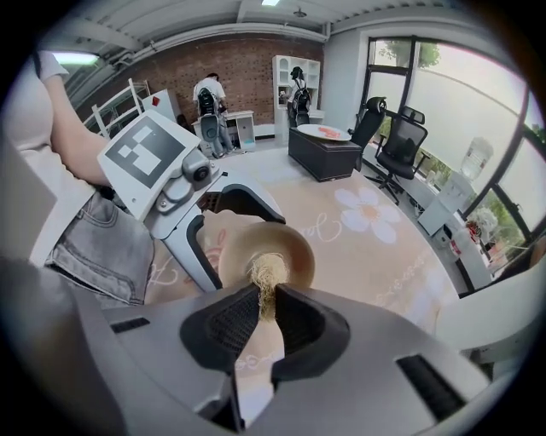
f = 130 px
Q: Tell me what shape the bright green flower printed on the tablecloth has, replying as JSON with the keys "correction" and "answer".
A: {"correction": "The large flower on the tablecloth is white, not bright green.", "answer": "It has rounded petals around a darker center."}
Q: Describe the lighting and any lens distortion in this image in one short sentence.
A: The room is brightly lit, and a fisheye lens curves the scene and darkens the corners.
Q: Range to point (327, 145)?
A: 252 mm
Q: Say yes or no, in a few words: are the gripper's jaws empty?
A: No, they hold pale strands.
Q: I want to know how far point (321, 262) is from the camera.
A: 192 mm
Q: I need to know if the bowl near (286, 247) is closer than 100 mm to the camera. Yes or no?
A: no
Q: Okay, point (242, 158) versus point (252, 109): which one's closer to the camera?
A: point (242, 158)
